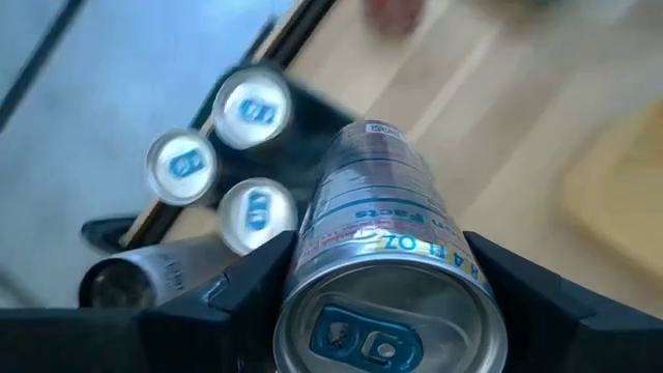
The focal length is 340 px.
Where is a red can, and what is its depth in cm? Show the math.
Pixel: (392, 15)
Edge pixels: (367, 18), (421, 18)
Size in pixels = 421 - 367 = 54 px
True size ≈ 5.2 cm
Depth = focal length * true size / size in pixels = 340 * 5.2 / 54 = 32.7 cm
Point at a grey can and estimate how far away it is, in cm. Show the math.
Pixel: (252, 110)
Edge pixels: (213, 116), (290, 98)
Size in pixels = sqrt((290 - 213)^2 + (116 - 98)^2) = 79 px
True size ≈ 5.4 cm
Depth = focal length * true size / size in pixels = 340 * 5.4 / 79 = 23.2 cm
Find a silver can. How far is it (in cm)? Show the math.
Pixel: (180, 162)
Edge pixels: (182, 131), (182, 205)
Size in pixels = 205 - 131 = 74 px
True size ≈ 5.1 cm
Depth = focal length * true size / size in pixels = 340 * 5.1 / 74 = 23.4 cm
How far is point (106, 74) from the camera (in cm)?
130.0
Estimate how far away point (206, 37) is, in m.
1.255
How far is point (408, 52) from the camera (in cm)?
34.8
